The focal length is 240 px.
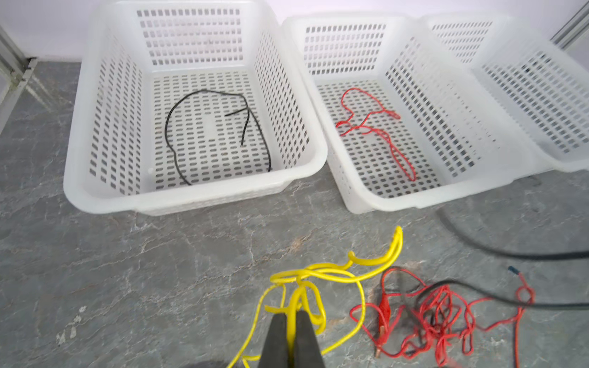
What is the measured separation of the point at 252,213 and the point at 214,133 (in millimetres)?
146

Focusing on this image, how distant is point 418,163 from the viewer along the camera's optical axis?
42.6 cm

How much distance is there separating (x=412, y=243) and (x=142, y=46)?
529 mm

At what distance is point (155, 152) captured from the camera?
356 mm

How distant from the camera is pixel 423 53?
1.457 feet

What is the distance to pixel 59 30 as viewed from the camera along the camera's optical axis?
414 mm

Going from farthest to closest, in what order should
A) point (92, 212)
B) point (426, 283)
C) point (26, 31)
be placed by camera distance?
point (26, 31)
point (426, 283)
point (92, 212)

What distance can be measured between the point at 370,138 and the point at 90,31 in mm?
441

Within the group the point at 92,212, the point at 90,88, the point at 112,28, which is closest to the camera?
the point at 92,212

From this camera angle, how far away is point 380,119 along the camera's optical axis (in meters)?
0.463

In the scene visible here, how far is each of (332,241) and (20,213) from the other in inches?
16.09

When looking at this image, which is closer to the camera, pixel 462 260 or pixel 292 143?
pixel 292 143

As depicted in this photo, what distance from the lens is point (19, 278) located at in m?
0.258

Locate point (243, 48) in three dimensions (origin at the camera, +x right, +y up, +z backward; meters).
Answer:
(-0.098, 0.240, -0.457)

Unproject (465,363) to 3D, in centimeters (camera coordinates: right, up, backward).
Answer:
(20.6, -20.3, -28.9)

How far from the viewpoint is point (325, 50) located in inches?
17.98

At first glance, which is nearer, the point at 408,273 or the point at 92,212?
the point at 92,212

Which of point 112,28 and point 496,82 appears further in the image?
point 496,82

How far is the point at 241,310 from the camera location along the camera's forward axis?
0.278m

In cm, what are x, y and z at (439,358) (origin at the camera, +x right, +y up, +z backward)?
(17.3, -19.6, -28.7)

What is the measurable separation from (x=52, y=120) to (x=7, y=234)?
0.174 m

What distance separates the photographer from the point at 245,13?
421mm
